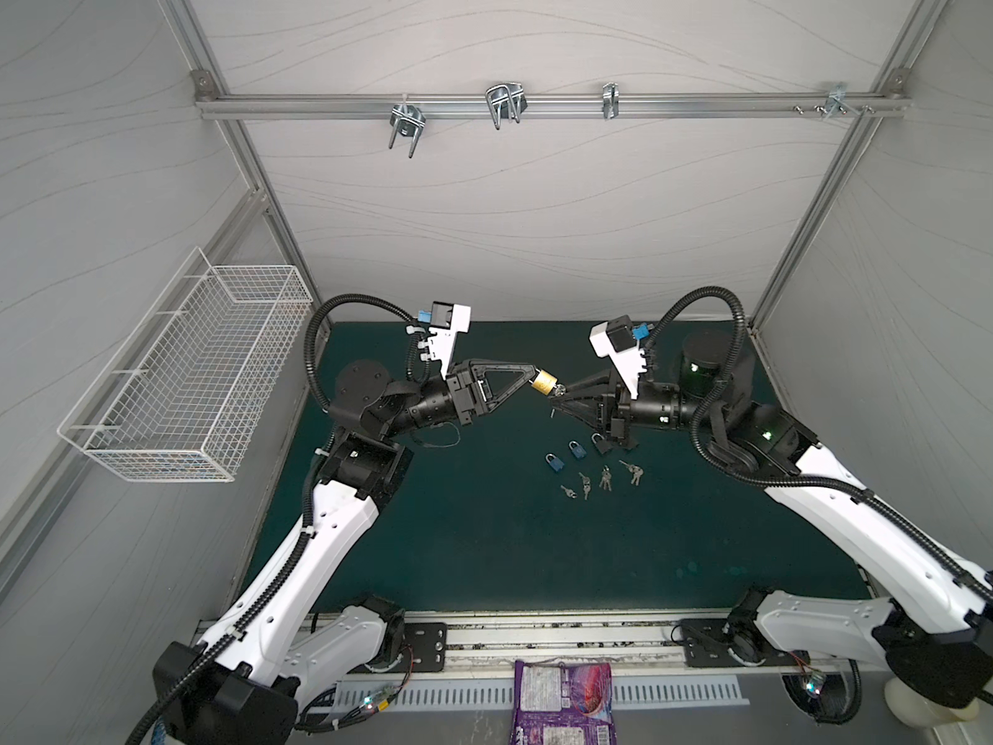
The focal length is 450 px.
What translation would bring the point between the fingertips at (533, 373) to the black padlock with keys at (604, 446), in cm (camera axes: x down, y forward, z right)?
16.9, 43.0, 16.3
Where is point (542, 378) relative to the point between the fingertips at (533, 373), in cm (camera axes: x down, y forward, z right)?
0.6, 0.1, 1.1
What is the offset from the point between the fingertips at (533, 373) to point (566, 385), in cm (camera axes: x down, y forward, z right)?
1.5, 1.0, 4.2
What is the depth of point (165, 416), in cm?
66.7
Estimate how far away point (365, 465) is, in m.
0.515
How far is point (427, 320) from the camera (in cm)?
54.2
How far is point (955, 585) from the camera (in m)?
0.399
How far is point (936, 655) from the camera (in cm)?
41.0
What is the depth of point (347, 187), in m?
0.971
